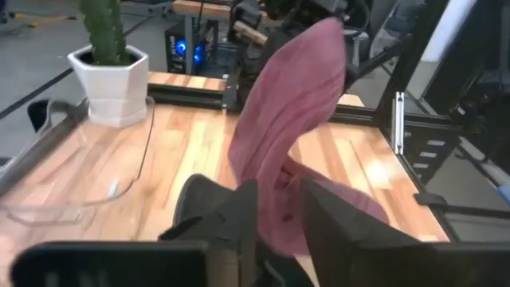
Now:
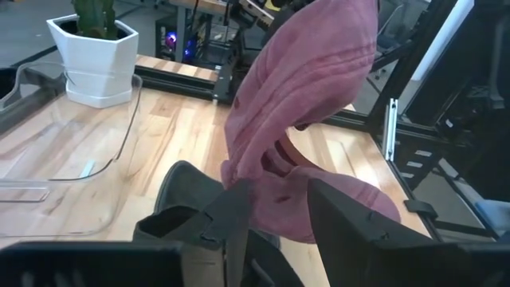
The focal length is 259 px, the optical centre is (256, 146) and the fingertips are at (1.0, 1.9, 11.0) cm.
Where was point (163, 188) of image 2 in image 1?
[180, 203]
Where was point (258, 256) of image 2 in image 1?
[270, 258]
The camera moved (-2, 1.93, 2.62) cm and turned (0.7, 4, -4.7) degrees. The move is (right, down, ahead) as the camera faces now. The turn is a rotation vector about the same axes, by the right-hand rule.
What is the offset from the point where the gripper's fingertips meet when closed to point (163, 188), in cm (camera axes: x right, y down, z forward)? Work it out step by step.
Same point in image 1: (180, 203)
Lens distortion: small
Corrected for the turn = (180, 203) rotated by (-0.7, -4, 4.7) degrees = (155, 200)
Shift in y = 200 − 188 = 12 px
Pixels from centre = 200 − 146 = 54 px
Depth = (focal length × move down − pixels from centre × move ahead) / shift = (259 × 1.93 − 54 × 2.62) / 12 = (499.87 − 141.48) / 12 = 358.39 / 12 = 29.9 cm
Right of the camera = (x − centre x) × depth / focal length = (163 − 256) × 29.9 / 259 = -10.7 cm
Down from the camera = (y − centre y) × depth / focal length = (188 − 146) × 29.9 / 259 = 4.8 cm
Offset = (right, down, depth) − fingertips = (-10.7, 4.8, 29.9) − (1.0, 1.9, 11.0) = (-11.7, 2.9, 18.9) cm
Would the fingertips close on that exact spot? no
